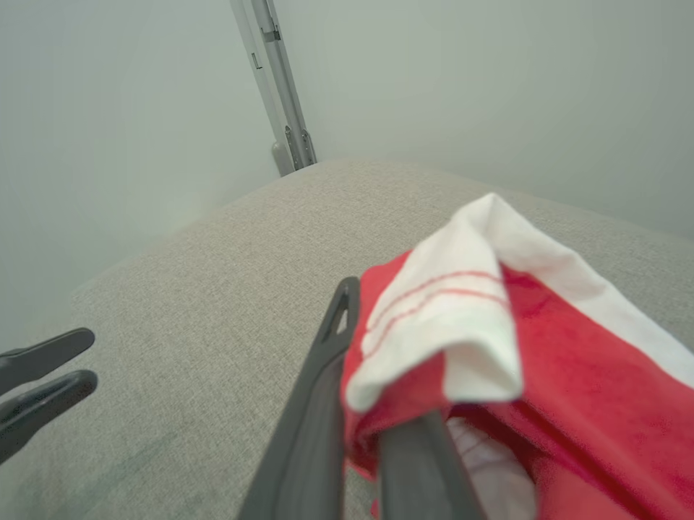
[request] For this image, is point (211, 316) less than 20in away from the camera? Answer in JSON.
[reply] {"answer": true}
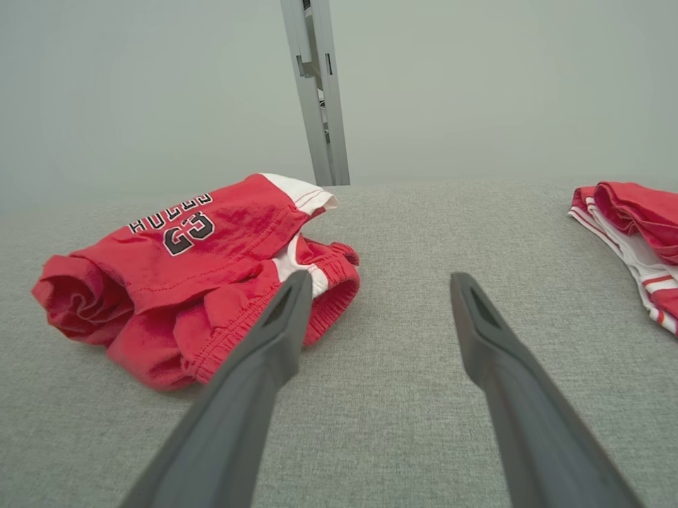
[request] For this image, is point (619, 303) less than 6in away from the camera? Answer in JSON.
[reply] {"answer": false}
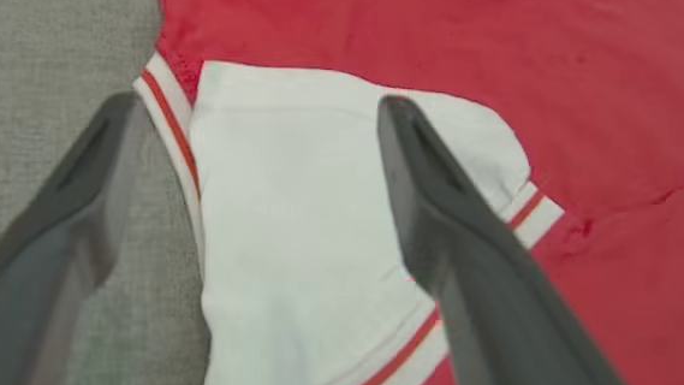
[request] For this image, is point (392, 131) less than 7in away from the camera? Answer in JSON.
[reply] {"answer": true}
